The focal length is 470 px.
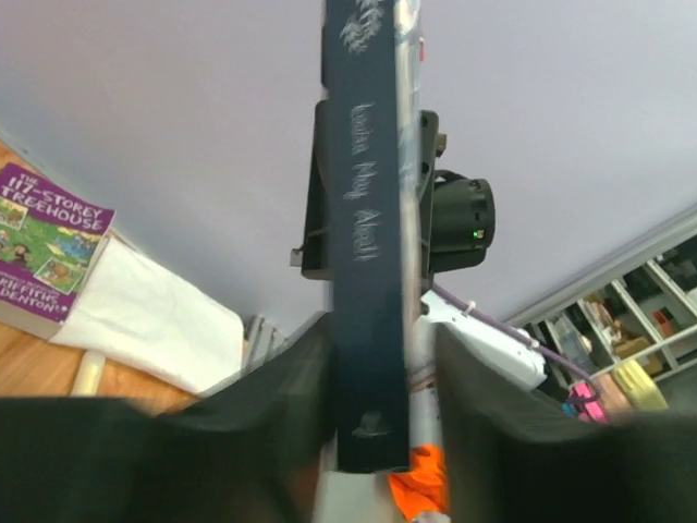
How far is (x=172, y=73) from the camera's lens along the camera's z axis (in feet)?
2.152

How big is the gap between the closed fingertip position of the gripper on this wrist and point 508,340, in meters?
0.358

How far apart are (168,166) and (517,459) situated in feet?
2.462

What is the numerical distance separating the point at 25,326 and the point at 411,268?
0.538 m

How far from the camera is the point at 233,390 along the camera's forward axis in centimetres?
8.5

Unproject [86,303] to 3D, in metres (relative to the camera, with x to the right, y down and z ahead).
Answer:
(-0.303, 0.049, 0.569)

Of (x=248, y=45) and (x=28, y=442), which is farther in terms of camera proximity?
(x=248, y=45)

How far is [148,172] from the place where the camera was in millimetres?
733

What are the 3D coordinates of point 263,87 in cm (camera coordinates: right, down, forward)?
(-11.7, -23.9, 66.1)

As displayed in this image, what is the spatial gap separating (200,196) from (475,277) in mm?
467

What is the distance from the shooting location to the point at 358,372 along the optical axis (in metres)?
0.117

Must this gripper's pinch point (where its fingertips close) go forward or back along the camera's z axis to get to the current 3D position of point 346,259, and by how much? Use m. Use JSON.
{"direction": "back", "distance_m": 0.030}

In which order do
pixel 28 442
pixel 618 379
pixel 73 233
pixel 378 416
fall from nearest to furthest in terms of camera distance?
pixel 28 442
pixel 378 416
pixel 73 233
pixel 618 379

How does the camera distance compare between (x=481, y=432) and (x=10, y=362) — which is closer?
(x=481, y=432)

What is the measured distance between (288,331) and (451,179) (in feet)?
1.959

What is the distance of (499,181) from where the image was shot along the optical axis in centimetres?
70.2

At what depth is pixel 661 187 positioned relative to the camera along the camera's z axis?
2.301ft

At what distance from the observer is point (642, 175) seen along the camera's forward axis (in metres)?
0.692

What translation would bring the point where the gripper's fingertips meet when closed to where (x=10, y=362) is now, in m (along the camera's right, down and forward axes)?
(-0.350, 0.081, 0.347)

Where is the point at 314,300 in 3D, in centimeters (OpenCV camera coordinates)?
(-6.0, 7.0, 85.4)

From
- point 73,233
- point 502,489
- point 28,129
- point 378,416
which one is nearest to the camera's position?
point 502,489

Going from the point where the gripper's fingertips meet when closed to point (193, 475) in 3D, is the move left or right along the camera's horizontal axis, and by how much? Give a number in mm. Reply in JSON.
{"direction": "left", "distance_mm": 28}

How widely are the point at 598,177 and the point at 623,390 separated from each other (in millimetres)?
3723

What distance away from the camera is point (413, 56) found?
121 mm

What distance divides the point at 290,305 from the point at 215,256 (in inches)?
6.18

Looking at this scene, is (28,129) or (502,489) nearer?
(502,489)

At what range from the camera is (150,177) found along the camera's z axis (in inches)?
29.01
